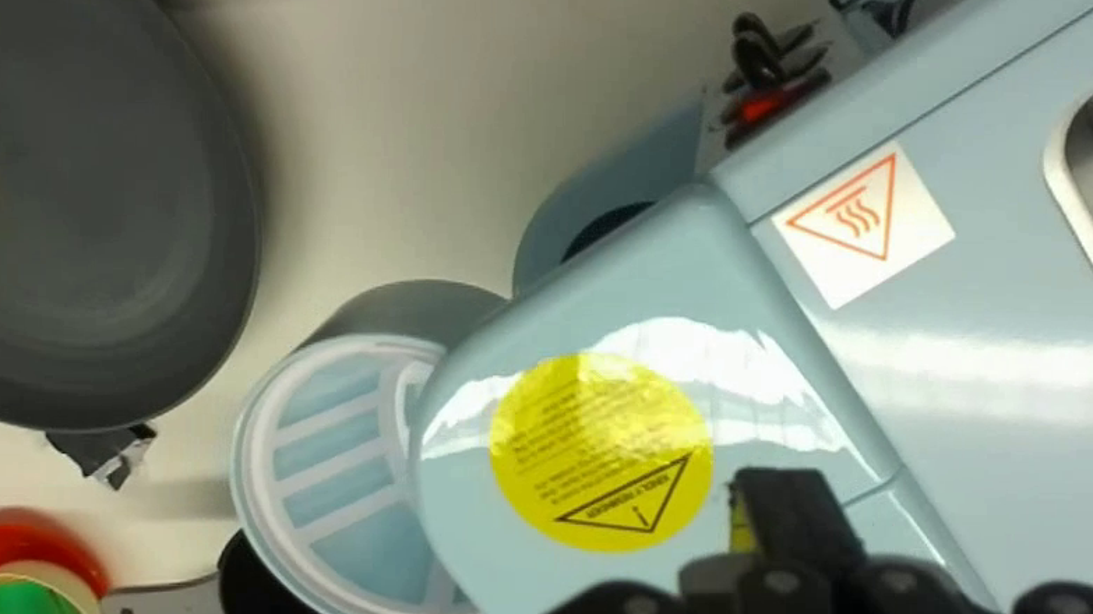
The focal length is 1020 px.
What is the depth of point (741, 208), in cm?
26.3
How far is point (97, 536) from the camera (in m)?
0.603
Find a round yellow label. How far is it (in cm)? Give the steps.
Pixel: (598, 433)
Edges: (501, 403), (703, 505)
Size in pixels = √((703 - 501)² + (505 - 403)²) = 226 px
Real size ≈ 6.5 cm
Depth = focal length × real size / size in pixels = 1020 × 6.5 / 226 = 29.3 cm
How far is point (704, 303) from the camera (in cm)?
26.9
